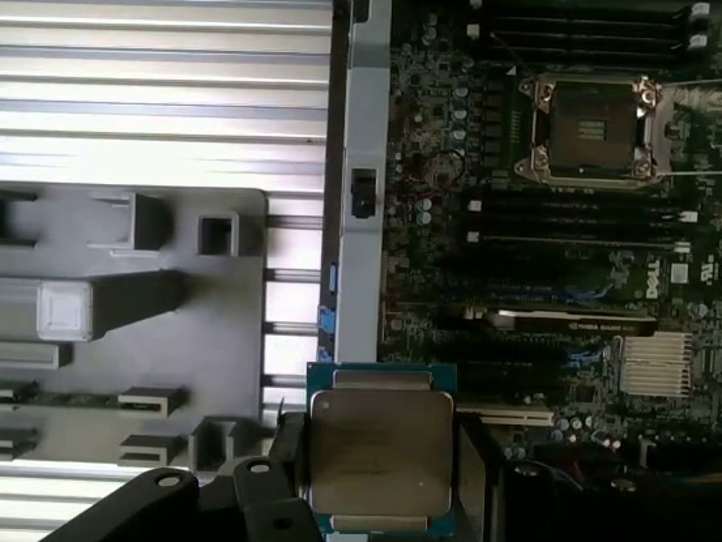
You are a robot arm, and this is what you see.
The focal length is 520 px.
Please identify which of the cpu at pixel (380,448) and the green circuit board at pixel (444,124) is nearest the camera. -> I'd say the cpu.
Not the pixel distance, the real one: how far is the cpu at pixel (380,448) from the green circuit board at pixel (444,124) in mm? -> 259 mm or so.
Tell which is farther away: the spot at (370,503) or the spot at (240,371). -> The spot at (240,371) is more distant.
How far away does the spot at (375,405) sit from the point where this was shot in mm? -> Approximately 155 mm.
